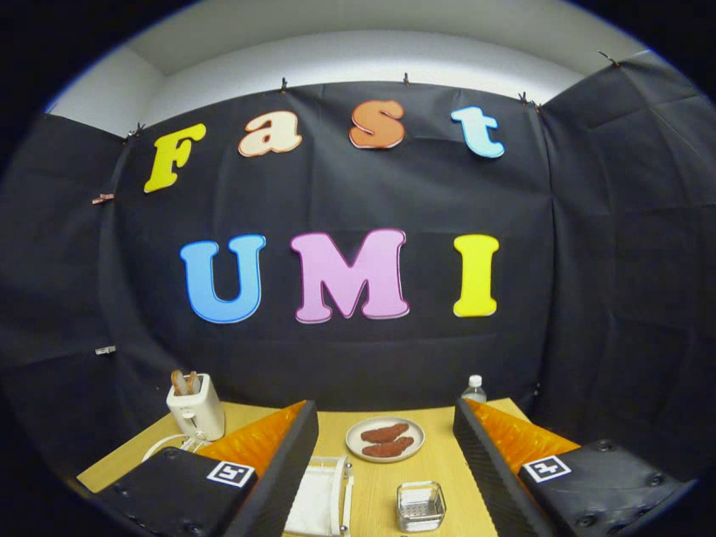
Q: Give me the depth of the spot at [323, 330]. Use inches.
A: 31.9 in.
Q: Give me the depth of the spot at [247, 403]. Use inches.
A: 31.8 in.
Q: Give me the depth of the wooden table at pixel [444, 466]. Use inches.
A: 16.8 in.
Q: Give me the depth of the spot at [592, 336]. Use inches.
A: 25.0 in.
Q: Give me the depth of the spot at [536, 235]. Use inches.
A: 32.6 in.
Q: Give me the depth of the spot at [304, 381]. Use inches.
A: 31.7 in.
